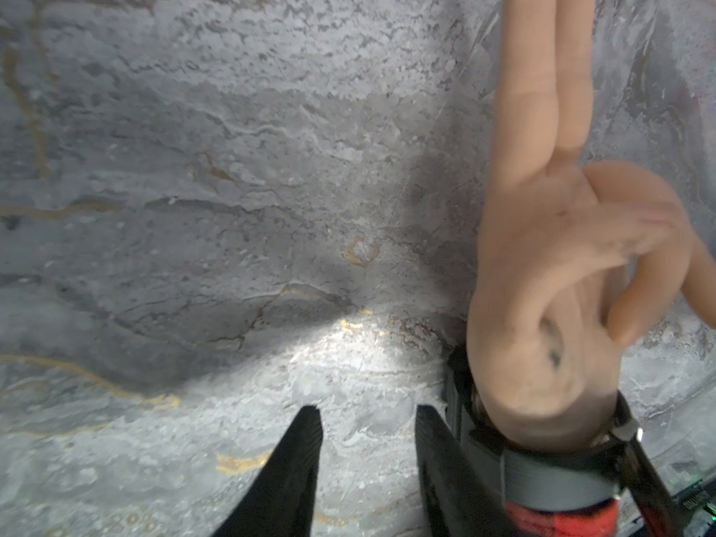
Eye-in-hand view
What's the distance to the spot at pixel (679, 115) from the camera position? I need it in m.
0.169
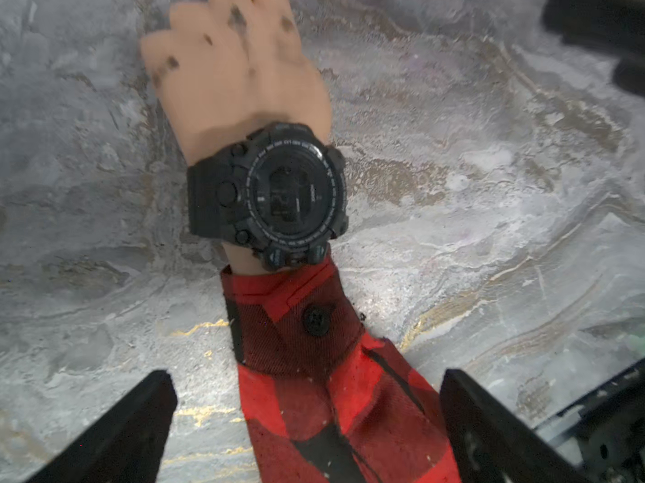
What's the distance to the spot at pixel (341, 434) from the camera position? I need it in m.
0.133
